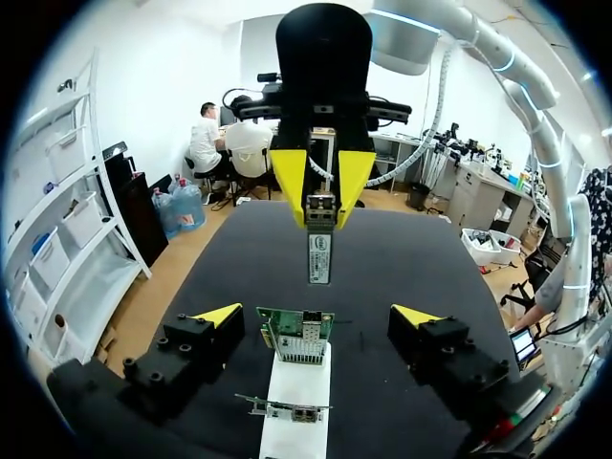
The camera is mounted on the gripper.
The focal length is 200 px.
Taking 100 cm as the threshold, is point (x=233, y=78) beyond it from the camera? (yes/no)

yes

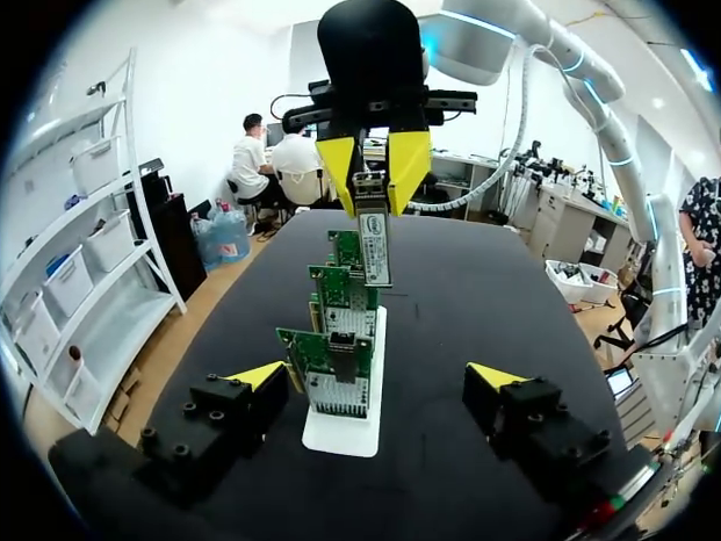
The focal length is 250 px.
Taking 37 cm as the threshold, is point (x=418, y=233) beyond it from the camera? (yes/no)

yes

